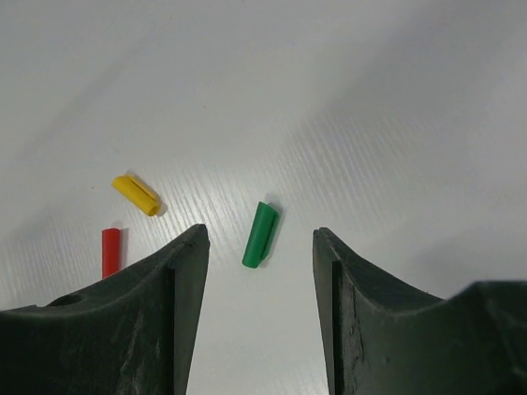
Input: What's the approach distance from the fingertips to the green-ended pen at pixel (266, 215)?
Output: 5.3 centimetres
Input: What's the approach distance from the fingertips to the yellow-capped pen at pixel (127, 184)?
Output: 9.4 centimetres
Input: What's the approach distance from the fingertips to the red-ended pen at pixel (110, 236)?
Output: 6.5 centimetres
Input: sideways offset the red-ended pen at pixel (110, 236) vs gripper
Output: left by 12.0 centimetres
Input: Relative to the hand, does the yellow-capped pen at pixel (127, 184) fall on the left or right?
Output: left
